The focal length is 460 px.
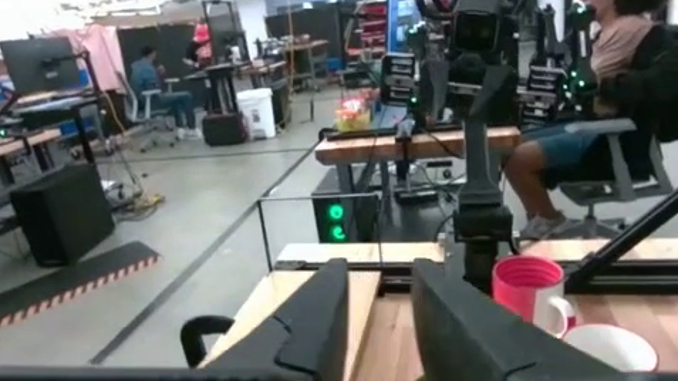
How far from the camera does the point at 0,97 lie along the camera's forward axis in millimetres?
3766

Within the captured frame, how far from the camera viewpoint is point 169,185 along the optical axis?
14.640 feet

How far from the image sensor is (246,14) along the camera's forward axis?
5.129m

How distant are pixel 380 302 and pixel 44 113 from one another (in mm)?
3709

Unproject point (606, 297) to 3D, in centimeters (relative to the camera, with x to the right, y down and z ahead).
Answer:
(40.1, 16.1, 67.8)

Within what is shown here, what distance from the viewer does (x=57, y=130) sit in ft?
11.700

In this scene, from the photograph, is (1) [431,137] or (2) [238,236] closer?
(1) [431,137]

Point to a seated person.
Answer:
[611,70]

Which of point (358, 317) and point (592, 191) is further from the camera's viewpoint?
point (592, 191)

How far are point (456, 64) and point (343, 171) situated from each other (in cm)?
143.5

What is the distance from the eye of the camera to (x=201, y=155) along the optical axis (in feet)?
17.449

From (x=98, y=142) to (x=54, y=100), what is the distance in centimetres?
63.4

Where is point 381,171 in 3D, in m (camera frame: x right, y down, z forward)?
(0.259, -0.115, 2.796)

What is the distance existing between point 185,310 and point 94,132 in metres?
2.867

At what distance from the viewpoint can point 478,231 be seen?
69.7 cm

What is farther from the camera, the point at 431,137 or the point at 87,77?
the point at 87,77

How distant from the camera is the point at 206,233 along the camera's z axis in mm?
3231

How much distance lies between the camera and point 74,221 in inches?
121.42
